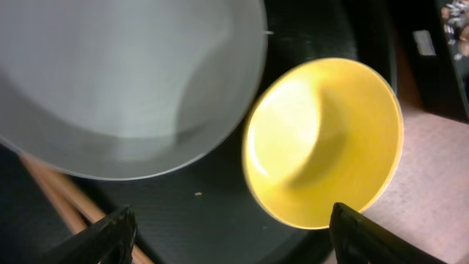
Give the up/down error between the gripper's forward axis and the black tray @ <207, 228>, measured in the wrist camera view. Answer in centimetres. Leave out the unit. Positive means up.
-9.0

Does reaching the black tray @ <207, 228> mean moving the hand left or right?
left

How far in front of the tool tip does the black tray @ <207, 228> sit along the tool axis, ignoring sideways offset in centimetres? Leave out the unit.
7.5

